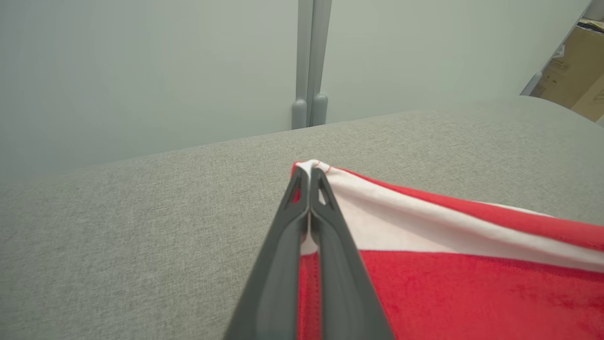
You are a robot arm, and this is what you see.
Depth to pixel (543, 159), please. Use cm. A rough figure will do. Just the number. 22
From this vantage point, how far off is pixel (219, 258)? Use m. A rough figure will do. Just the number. 0.14
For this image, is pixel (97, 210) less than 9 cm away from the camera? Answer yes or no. No.
